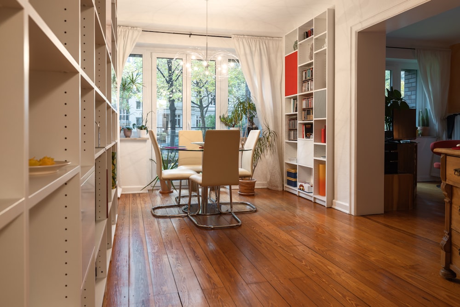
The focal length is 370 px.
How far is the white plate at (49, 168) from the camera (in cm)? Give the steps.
Edge pixels: (28, 172), (70, 163)
Physical size ≈ 10.7 cm
Size in the image = √((70 − 28)² + (172 − 163)²) = 43 px
Depth = focal length × physical size / size in the image = 370 × 10.7 / 43 = 92.1 cm
